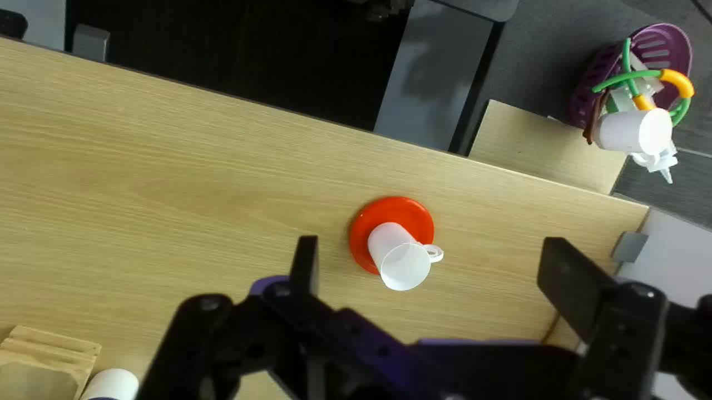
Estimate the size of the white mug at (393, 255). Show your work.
Physical size ≈ 10.0 cm
Opposite edges: (367, 241), (427, 275)
Apparent size = √((427 - 367)² + (275 - 241)²) = 69 px
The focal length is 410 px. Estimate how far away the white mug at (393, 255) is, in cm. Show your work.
Distance = focal length × physical size / apparent size = 410 × 10.0 / 69 = 59.4 cm
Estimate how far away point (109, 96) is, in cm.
48.5
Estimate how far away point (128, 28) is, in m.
1.069
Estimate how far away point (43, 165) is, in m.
0.495
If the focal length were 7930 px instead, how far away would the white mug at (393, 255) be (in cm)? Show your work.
Distance = focal length × physical size / apparent size = 7930 × 10.0 / 69 = 1149.3 cm
